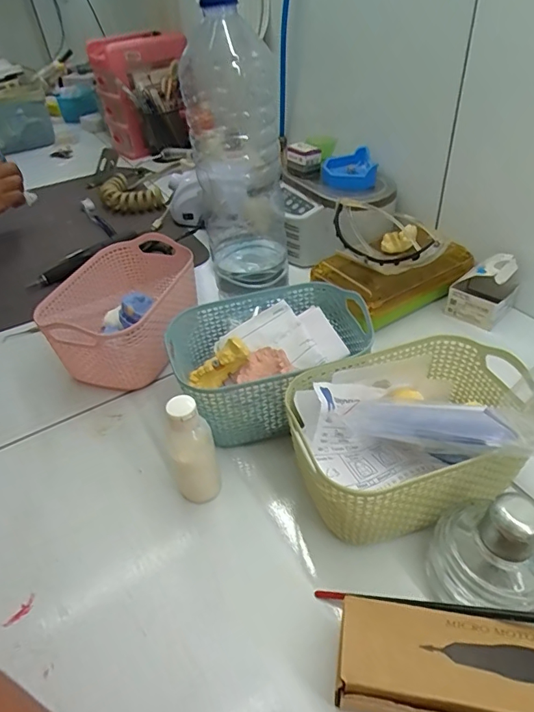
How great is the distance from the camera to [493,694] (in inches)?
9.11

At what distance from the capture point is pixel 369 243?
1.846 feet

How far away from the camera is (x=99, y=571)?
34.1cm

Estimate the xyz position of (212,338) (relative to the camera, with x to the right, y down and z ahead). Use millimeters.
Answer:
(-54, -17, 455)

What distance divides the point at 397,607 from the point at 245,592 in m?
0.104

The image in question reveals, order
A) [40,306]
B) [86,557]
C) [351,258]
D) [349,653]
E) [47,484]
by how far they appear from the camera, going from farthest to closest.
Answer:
[351,258]
[40,306]
[47,484]
[86,557]
[349,653]

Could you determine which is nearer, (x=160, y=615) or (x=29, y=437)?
(x=160, y=615)

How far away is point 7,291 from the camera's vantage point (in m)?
0.835

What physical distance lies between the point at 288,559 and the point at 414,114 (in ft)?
2.862

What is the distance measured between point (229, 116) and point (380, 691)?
1.598ft

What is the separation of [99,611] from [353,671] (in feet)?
0.591

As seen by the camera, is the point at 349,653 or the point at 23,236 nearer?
the point at 349,653

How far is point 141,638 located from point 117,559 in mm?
63

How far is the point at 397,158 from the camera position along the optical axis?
0.900 metres

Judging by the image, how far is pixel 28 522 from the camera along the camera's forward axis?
0.382m

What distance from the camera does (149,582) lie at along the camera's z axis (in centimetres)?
33.1

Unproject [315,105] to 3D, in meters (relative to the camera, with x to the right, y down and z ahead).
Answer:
(0.082, -0.426, 0.784)

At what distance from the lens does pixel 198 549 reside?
0.345 metres

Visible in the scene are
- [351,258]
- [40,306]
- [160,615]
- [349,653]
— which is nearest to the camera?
[349,653]

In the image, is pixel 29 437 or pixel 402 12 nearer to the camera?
pixel 29 437

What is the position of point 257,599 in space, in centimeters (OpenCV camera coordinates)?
(-0.6, 16.5, 31.2)

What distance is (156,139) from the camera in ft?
3.327

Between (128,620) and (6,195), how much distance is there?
0.639 meters
